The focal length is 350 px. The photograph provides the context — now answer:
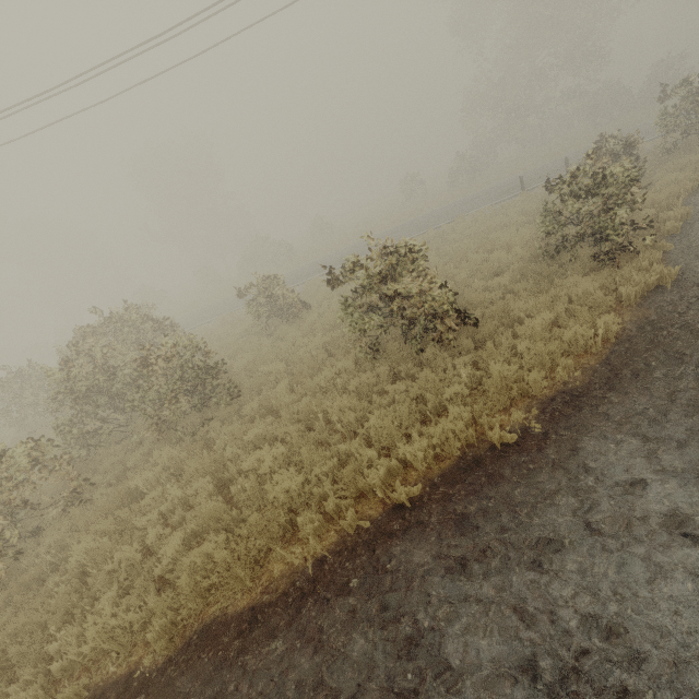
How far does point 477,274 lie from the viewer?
35.3 feet

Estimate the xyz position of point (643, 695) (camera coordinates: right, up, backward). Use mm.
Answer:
(2313, -2716, -2746)

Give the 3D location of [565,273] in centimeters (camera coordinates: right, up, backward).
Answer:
(565, 199, -915)

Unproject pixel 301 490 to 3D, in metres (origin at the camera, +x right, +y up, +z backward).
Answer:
(-0.77, -2.28, -5.64)

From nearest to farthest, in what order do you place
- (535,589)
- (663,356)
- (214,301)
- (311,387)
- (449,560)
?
(535,589), (449,560), (663,356), (311,387), (214,301)

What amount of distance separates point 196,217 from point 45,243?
2025 cm

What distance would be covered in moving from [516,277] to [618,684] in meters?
8.50

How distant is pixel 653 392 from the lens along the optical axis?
509cm

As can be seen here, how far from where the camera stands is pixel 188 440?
888cm

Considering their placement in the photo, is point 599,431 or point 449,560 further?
point 599,431

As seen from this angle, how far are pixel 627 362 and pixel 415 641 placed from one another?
5.29 m

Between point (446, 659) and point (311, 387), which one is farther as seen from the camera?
point (311, 387)

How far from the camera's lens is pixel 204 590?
189 inches

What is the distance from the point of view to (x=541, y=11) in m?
27.0

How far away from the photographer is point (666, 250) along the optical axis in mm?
8484

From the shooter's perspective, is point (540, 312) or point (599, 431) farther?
point (540, 312)

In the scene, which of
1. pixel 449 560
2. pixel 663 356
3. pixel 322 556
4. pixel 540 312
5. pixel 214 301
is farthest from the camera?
pixel 214 301

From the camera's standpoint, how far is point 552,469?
15.3 ft

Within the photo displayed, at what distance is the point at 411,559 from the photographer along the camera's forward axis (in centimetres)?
432

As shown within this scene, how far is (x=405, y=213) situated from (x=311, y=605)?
30479 mm

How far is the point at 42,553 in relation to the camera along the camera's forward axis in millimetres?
6695

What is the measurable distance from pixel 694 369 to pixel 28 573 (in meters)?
11.3

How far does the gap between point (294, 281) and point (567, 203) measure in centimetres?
1728
